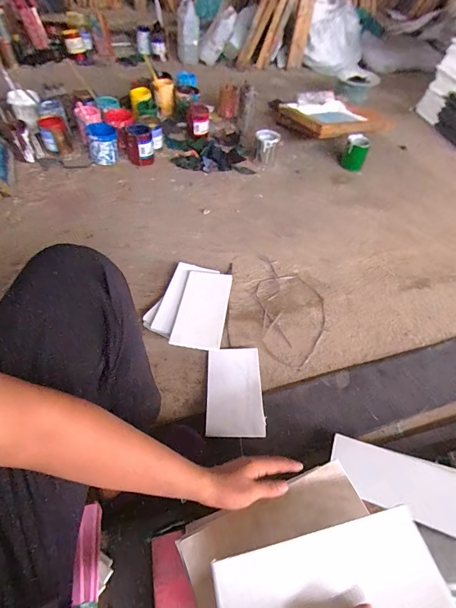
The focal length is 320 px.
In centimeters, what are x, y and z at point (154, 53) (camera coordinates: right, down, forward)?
(-47.2, -159.8, 202.1)

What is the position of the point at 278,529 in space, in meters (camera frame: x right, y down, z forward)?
(0.077, 0.342, 0.481)

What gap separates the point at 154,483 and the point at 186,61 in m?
2.404

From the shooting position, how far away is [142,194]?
126.3cm

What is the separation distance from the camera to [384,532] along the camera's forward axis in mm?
440

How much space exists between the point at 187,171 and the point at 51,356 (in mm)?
1084

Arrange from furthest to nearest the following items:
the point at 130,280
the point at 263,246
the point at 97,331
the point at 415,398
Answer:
the point at 263,246 → the point at 130,280 → the point at 415,398 → the point at 97,331

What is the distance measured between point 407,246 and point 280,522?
105.9 centimetres

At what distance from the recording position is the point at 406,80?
179.1 cm

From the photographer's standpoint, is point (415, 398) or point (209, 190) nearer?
point (415, 398)

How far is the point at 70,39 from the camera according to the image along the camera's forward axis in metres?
1.891

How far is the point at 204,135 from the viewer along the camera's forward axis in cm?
150.2

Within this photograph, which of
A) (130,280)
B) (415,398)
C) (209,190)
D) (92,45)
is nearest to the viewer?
(415,398)

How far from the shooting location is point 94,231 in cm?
113.8

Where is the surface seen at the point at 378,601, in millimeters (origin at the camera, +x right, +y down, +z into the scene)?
(185, 365, 388)

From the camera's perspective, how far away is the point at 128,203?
1.234 metres

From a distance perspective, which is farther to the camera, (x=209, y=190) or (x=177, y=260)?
(x=209, y=190)

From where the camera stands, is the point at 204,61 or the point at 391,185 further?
the point at 204,61

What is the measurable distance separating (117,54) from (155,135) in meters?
1.128

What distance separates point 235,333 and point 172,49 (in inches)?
82.52

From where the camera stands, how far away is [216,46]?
191.2cm

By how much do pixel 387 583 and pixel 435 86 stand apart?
2.109 meters

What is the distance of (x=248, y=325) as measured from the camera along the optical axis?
961 mm
